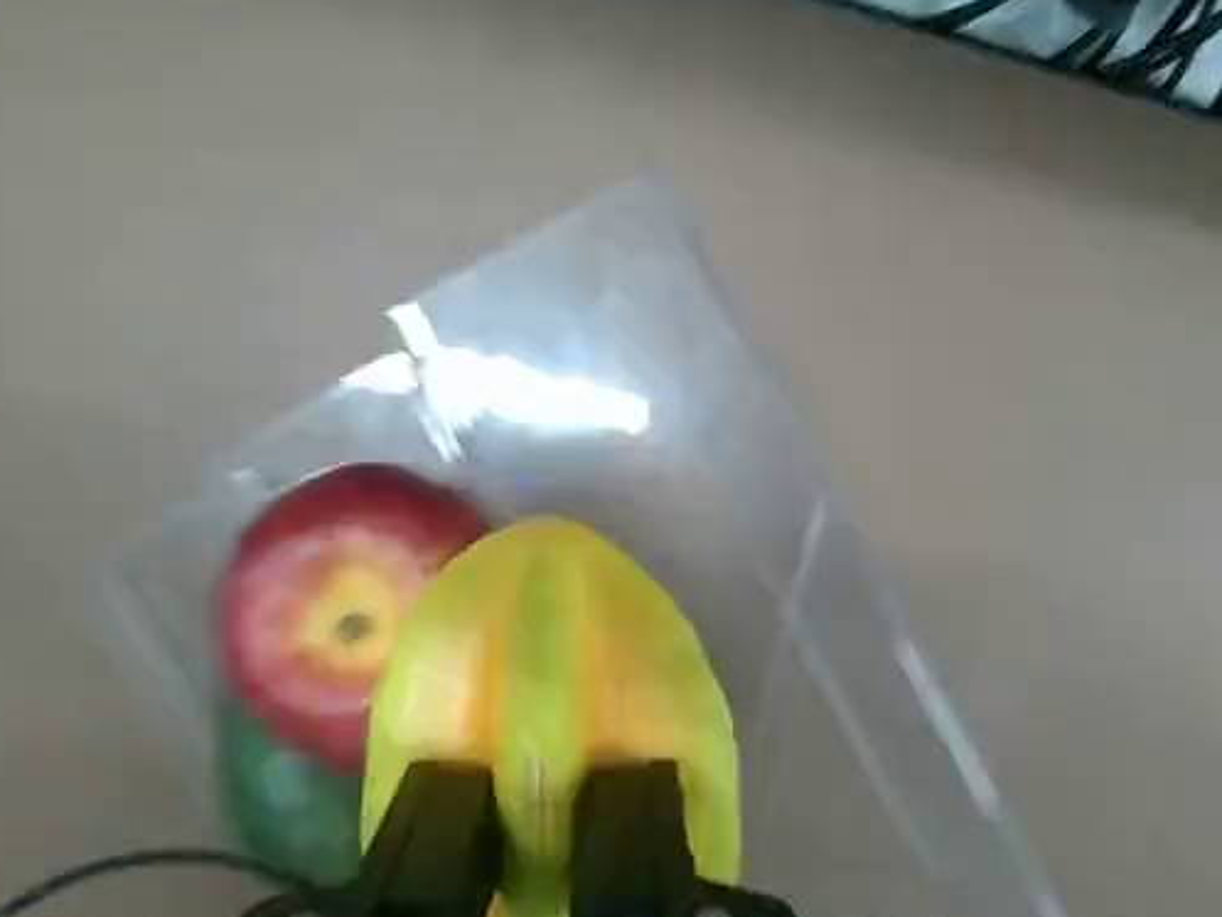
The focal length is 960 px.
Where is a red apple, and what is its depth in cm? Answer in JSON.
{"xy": [330, 569], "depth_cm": 22.8}
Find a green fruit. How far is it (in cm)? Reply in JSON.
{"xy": [291, 807], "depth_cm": 30.8}
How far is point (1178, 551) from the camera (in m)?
0.401
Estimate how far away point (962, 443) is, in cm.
39.3
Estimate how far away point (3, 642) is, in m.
0.383
